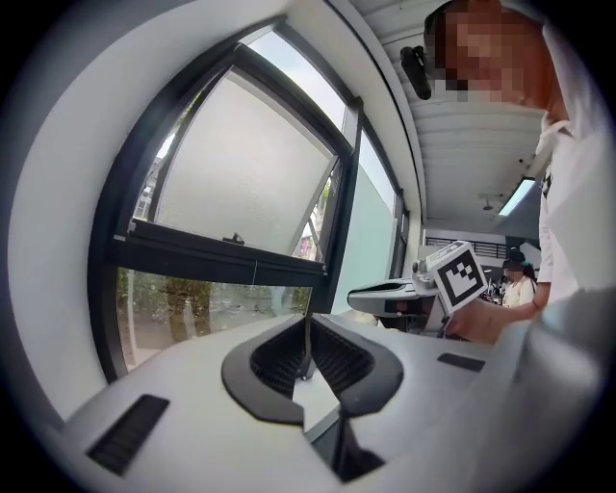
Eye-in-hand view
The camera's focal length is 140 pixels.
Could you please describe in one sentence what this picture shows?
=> A fisheye view from a gripper shows its dark ribbed jaws in front of dark-framed windows, with a person in a white top on the right beside a device bearing a black-and-white square marker.
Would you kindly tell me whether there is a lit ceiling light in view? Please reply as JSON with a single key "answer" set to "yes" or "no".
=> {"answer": "yes"}
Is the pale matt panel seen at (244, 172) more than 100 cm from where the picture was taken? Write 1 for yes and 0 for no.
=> 0
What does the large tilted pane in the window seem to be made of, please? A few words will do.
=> Frosted glass
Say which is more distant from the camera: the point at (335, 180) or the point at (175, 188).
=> The point at (335, 180).
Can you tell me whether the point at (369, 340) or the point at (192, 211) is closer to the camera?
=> The point at (369, 340).
